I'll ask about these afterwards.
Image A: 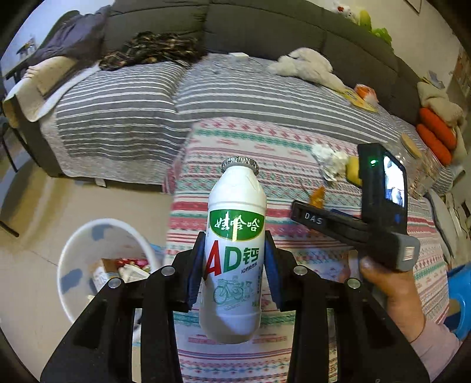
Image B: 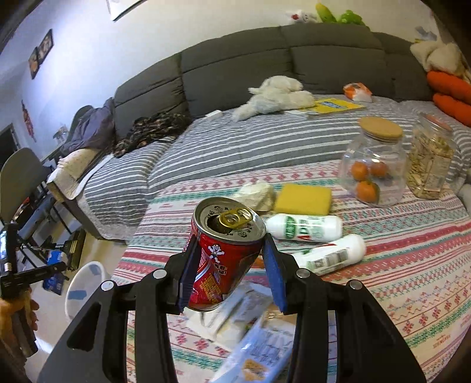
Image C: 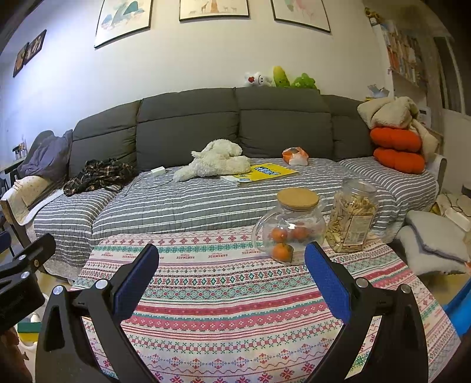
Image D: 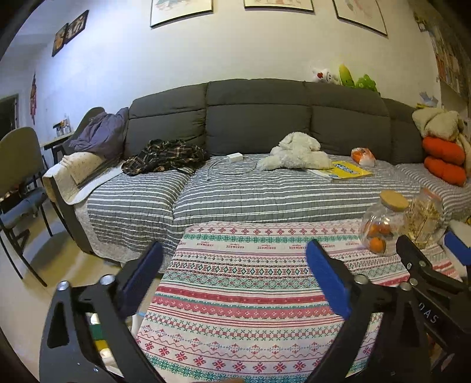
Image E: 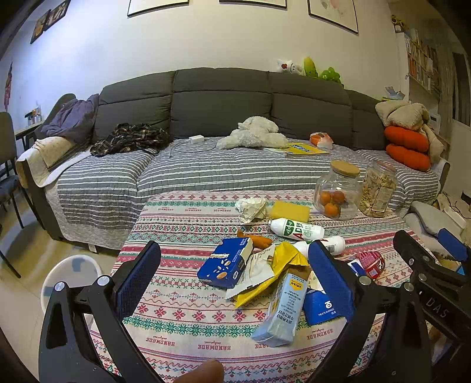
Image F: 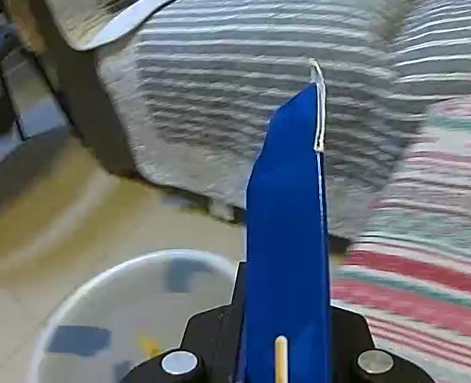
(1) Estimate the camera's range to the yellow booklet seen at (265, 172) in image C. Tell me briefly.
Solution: Roughly 655mm from the viewpoint.
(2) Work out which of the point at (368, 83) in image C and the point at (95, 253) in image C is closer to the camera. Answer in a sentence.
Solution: Pretty sure it's the point at (95, 253) in image C.
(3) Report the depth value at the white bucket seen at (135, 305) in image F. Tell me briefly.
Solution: 370mm.
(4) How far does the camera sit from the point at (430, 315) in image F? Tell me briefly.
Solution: Close to 231mm.
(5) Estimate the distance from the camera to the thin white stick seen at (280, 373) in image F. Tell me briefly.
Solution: Estimated at 70mm.
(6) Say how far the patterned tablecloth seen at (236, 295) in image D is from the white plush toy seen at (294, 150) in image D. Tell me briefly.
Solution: Around 534mm, point to point.
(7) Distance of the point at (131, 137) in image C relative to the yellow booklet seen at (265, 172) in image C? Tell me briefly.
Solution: Best guess: 766mm.
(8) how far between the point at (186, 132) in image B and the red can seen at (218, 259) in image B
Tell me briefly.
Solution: Roughly 711mm.
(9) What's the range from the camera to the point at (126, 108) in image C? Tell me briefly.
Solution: Approximately 904mm.
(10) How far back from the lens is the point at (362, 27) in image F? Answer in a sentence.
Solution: That's 473mm.
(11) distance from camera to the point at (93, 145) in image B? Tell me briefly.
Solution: Close to 811mm.
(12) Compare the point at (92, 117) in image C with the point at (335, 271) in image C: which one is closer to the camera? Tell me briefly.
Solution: Going with the point at (335, 271) in image C.
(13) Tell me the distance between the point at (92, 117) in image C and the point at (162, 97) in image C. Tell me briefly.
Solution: Around 538mm, point to point.
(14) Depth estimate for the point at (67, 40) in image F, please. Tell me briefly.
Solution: About 766mm.
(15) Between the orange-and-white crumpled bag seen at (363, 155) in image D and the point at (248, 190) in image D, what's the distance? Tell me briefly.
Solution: Roughly 630mm in a straight line.
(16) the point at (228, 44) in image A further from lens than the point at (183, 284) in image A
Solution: yes
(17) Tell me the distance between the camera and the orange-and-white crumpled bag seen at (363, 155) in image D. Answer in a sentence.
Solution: It's roughly 710mm from the lens.
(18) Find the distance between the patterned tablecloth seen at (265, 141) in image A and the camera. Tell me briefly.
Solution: 345mm.
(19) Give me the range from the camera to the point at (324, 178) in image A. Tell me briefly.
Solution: 320mm or so.
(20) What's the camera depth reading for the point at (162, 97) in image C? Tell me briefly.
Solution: About 933mm.
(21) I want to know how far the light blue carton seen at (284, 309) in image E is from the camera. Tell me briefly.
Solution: Around 170mm.
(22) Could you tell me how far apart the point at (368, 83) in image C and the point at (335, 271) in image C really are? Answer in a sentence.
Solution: It's about 1806mm.
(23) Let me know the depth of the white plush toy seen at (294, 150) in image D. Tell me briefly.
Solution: Around 638mm.
